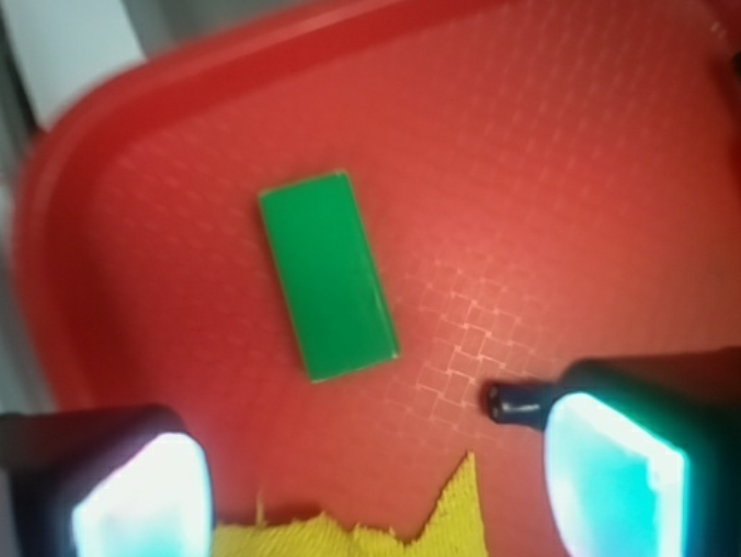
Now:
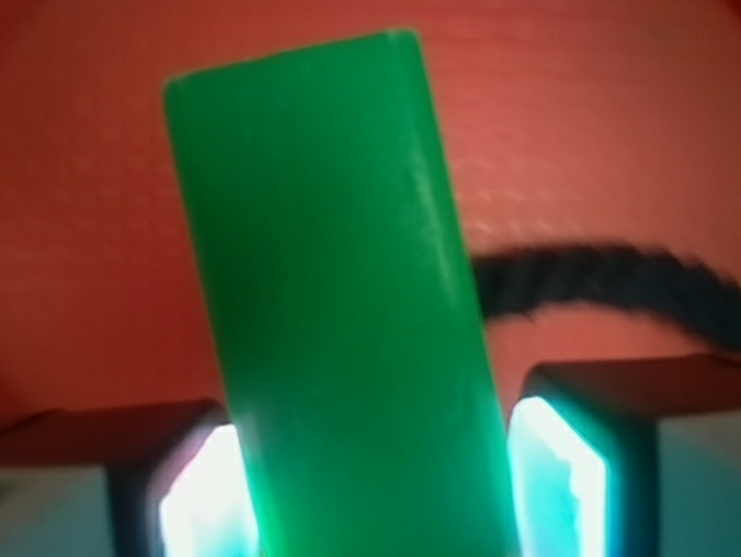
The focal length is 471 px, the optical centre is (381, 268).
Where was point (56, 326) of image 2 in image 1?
[231, 335]
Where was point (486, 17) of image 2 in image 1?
[639, 245]
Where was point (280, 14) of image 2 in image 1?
[506, 183]
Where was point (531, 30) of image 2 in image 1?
[664, 266]
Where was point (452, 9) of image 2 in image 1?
[619, 230]
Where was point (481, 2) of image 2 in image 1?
[640, 233]
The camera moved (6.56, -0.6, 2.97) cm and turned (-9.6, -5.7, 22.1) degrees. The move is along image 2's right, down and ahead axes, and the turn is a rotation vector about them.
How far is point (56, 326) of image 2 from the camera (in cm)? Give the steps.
Match in image 1: (231, 335)
Lens distortion: too large to triangulate
Depth ≈ 12.8 cm
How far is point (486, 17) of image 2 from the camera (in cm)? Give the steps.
Match in image 1: (639, 245)
Lens distortion: small
Without the rotation = (639, 245) rotated by (9.6, 5.7, -22.1) degrees = (668, 46)
Shift in x = 668 - 486 = 182 px
Pixels from centre = 668 - 381 = 287 px
Depth = (focal length × move right - pixels from centre × move ahead) / shift = (471 × 6.56 - 287 × 2.97) / 182 = (3089.76 - 852.39) / 182 = 2237.37 / 182 = 12.3 cm
